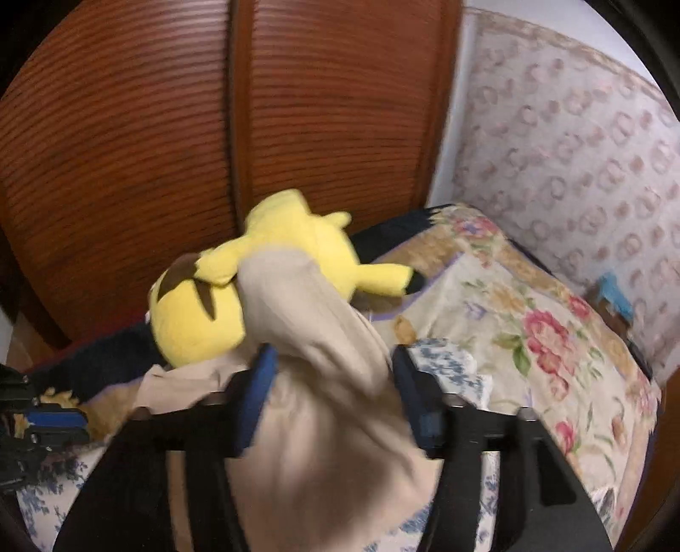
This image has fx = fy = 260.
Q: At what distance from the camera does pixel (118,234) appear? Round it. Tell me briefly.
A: Somewhere near 19 inches.
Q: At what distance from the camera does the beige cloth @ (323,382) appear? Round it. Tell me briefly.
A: Somewhere near 6 inches.
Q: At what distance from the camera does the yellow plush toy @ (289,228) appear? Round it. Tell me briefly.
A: Somewhere near 16 inches.
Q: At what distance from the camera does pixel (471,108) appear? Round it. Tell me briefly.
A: Somewhere near 53 inches.
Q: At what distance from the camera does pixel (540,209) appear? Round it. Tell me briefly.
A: Somewhere near 49 inches.
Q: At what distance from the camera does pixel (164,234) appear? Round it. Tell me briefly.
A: Somewhere near 22 inches.
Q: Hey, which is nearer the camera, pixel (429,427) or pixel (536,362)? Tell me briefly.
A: Pixel (429,427).
